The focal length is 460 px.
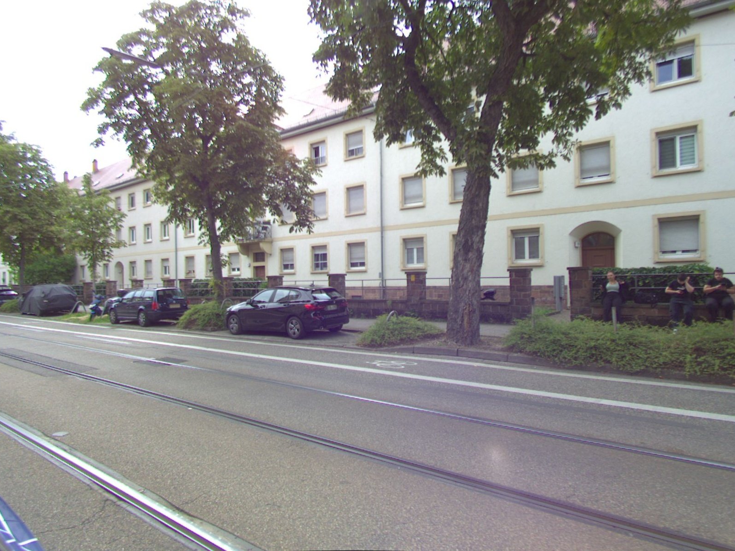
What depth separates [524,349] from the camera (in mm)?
8769

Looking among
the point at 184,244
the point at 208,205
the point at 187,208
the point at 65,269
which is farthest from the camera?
the point at 65,269

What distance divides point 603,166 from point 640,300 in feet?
26.0

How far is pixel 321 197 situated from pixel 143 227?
20.6 meters

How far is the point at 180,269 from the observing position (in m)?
35.3

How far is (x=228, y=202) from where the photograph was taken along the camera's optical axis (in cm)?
1799

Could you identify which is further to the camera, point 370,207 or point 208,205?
point 370,207

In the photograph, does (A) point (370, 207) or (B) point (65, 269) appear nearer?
(A) point (370, 207)

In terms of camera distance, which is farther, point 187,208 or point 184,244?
point 184,244

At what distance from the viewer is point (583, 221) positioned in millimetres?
18068

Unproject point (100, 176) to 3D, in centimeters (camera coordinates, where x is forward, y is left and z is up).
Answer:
(5358, 3179, 1144)

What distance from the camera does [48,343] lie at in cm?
1299

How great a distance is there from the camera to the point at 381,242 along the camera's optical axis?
23.8 metres

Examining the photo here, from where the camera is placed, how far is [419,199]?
22621 millimetres

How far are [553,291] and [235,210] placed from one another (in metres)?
12.8

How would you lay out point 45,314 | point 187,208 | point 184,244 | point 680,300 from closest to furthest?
point 680,300, point 187,208, point 45,314, point 184,244

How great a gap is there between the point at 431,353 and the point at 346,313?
4.01 meters

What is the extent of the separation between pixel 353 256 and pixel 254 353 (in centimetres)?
1480

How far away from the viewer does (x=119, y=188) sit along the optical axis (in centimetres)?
4043

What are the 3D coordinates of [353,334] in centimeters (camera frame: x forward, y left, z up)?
(1352, 40, -170)

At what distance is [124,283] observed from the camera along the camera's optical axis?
40.9 meters

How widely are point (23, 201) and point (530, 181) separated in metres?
30.8

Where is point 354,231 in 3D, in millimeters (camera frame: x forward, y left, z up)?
(24872, 737, 2344)
